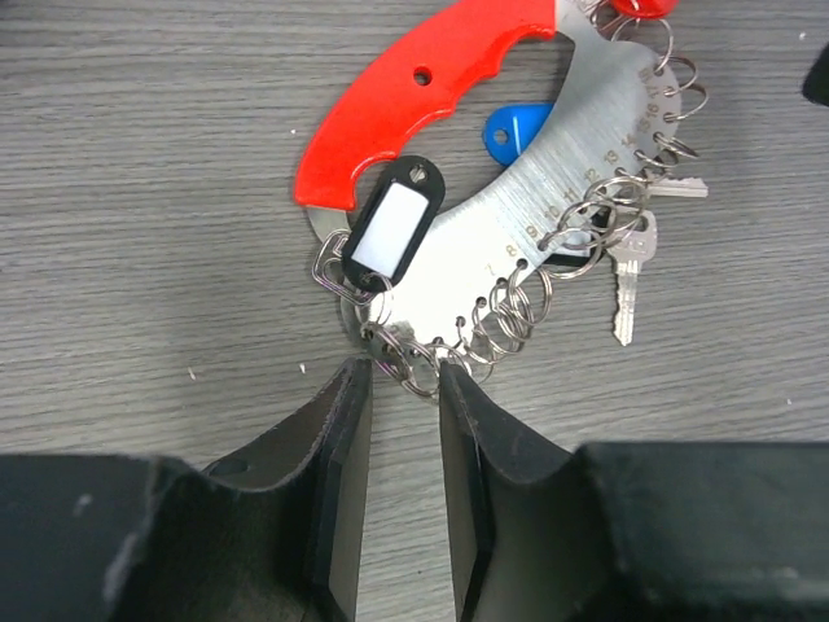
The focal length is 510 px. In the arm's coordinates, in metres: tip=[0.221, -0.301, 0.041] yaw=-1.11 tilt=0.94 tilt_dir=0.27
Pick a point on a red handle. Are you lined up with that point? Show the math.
Red handle: at (428, 91)
Spot straight below the gripper: (387, 369)
Offset right in the image ~ 0.011 m
Offset up in the image ~ 0.092 m
Image right, in the arm's axes = (cos(yaw), sin(yaw)) = (cos(-1.11), sin(-1.11)) = (0.445, -0.896)
Image up, in the arm's axes = (-sin(yaw), cos(yaw)) = (0.896, 0.445)
Move = offset right * image right + offset up * image up = 0.011 * (0.445, -0.896) + 0.092 * (0.896, 0.445) = (0.087, 0.031) m
Goal = tip + move = (0.221, -0.301) + (0.087, 0.031) = (0.308, -0.270) m
Distance to move = sqrt(0.087**2 + 0.031**2) = 0.092 m
Lined up (within 0.02 m)? 0.092 >= 0.02, so no
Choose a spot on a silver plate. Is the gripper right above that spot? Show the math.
Silver plate: at (571, 169)
Spot straight below the gripper: (387, 369)
Offset right in the image ~ 0.064 m
Offset up in the image ~ 0.070 m
Image right, in the arm's axes = (cos(yaw), sin(yaw)) = (cos(-1.11), sin(-1.11)) = (0.445, -0.896)
Image up, in the arm's axes = (-sin(yaw), cos(yaw)) = (0.896, 0.445)
Move = offset right * image right + offset up * image up = 0.064 * (0.445, -0.896) + 0.070 * (0.896, 0.445) = (0.091, -0.026) m
Goal = tip + move = (0.221, -0.301) + (0.091, -0.026) = (0.312, -0.327) m
Distance to move = sqrt(0.091**2 + (-0.026)**2) = 0.095 m
Lined up (within 0.02 m)? 0.095 >= 0.02, so no
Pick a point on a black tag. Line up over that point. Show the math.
Black tag: at (393, 235)
Spot straight below the gripper: (387, 369)
Offset right in the image ~ -0.001 m
Offset up in the image ~ 0.044 m
Image right, in the arm's axes = (cos(yaw), sin(yaw)) = (cos(-1.11), sin(-1.11)) = (0.445, -0.896)
Image up, in the arm's axes = (-sin(yaw), cos(yaw)) = (0.896, 0.445)
Move = offset right * image right + offset up * image up = -0.001 * (0.445, -0.896) + 0.044 * (0.896, 0.445) = (0.039, 0.020) m
Goal = tip + move = (0.221, -0.301) + (0.039, 0.020) = (0.260, -0.281) m
Distance to move = sqrt(0.039**2 + 0.020**2) = 0.044 m
Already lined up (within 0.02 m)? 0.044 >= 0.02, so no
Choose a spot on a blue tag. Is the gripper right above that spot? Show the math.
Blue tag: at (516, 127)
Spot straight below the gripper: (387, 369)
Offset right in the image ~ 0.046 m
Offset up in the image ~ 0.086 m
Image right, in the arm's axes = (cos(yaw), sin(yaw)) = (cos(-1.11), sin(-1.11)) = (0.445, -0.896)
Image up, in the arm's axes = (-sin(yaw), cos(yaw)) = (0.896, 0.445)
Move = offset right * image right + offset up * image up = 0.046 * (0.445, -0.896) + 0.086 * (0.896, 0.445) = (0.098, -0.003) m
Goal = tip + move = (0.221, -0.301) + (0.098, -0.003) = (0.319, -0.304) m
Distance to move = sqrt(0.098**2 + (-0.003)**2) = 0.098 m
Lined up (within 0.02 m)? 0.098 >= 0.02, so no
